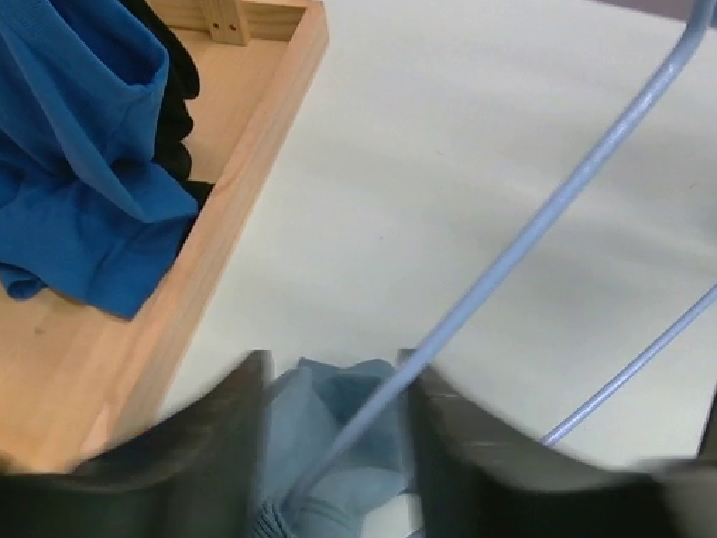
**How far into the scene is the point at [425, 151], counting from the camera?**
Roughly 565 millimeters.

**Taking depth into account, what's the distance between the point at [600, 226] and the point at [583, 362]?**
Roughly 136 millimeters.

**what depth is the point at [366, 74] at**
Roughly 634 millimeters.

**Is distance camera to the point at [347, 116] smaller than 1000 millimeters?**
Yes.

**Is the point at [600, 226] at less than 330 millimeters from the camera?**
No.

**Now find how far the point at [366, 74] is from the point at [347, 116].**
Roughly 69 millimeters.

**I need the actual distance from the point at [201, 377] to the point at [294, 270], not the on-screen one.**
Roughly 125 millimeters.

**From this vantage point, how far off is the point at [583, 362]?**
Roughly 438 millimeters.

